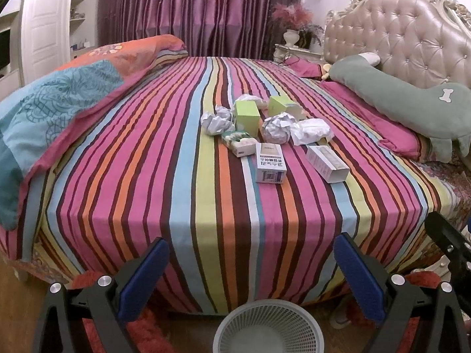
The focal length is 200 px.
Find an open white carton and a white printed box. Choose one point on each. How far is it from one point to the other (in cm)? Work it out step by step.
Open white carton: at (328, 165), depth ≈ 34.2 cm
White printed box: at (270, 163), depth ≈ 32.7 cm
Offset across the image ≈ 10.7 cm
Depth offset = 34.2 − 32.7 = 1.5 cm
Total distance = √(offset across the image² + depth offset²) = √(10.7² + 1.5²) = 10.8 cm
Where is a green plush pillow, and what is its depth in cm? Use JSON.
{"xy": [409, 104], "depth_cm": 47.1}
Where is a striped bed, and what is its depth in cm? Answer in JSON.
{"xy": [197, 201], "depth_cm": 30.0}
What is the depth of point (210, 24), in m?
2.13
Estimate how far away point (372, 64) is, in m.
0.85
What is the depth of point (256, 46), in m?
2.45
